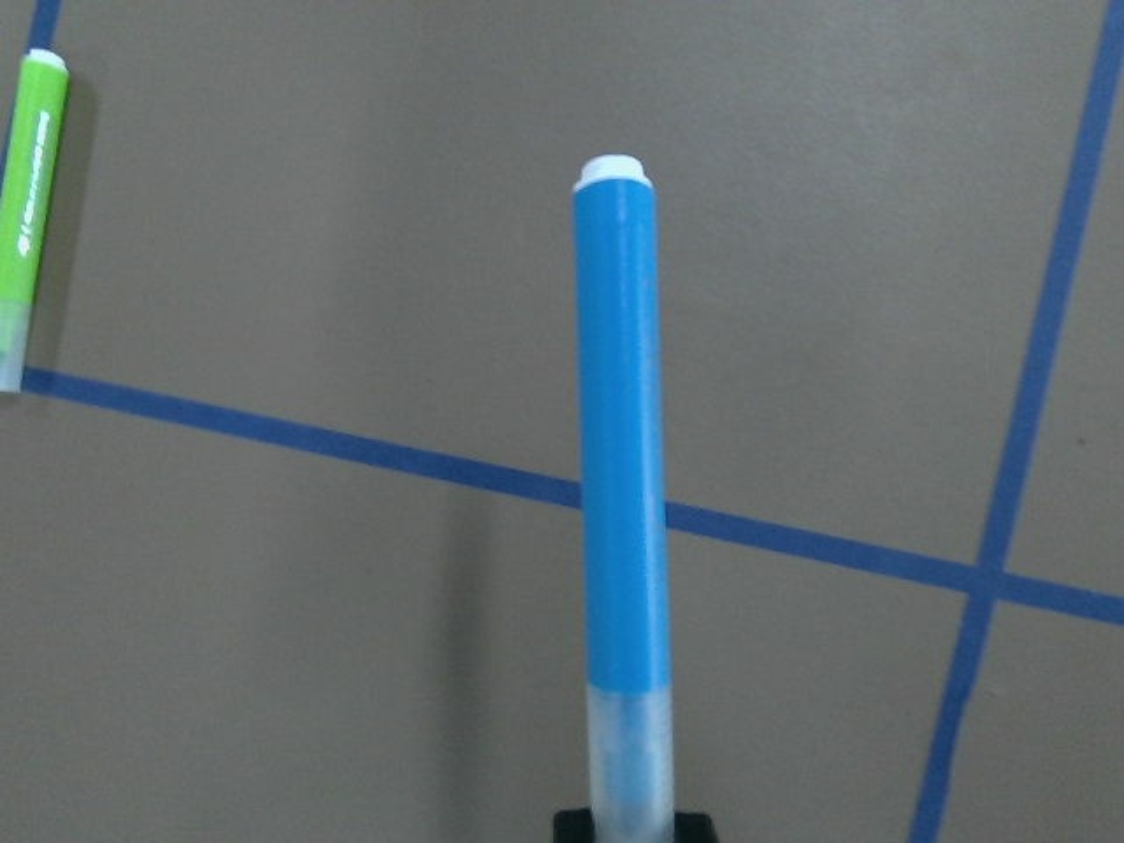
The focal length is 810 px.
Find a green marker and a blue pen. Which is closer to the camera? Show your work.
Green marker: at (41, 95), depth ≈ 30.5 cm
Blue pen: at (615, 197), depth ≈ 13.9 cm
Comparison: 13.9 < 30.5
Closer: blue pen
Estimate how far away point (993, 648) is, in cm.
29.0
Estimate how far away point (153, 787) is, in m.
0.309
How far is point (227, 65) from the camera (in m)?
0.314
